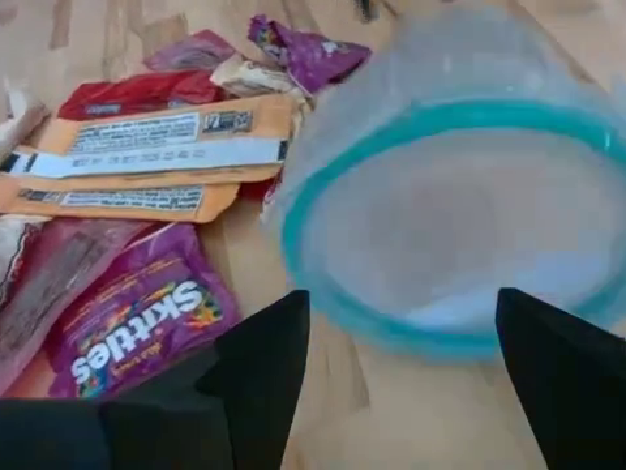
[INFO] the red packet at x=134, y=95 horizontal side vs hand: Left
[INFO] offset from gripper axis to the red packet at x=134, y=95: Left by 15.1 cm and up by 4.6 cm
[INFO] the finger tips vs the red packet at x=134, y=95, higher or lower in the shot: Lower
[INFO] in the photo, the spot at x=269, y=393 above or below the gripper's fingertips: Below
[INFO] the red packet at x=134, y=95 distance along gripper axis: 17.4 cm
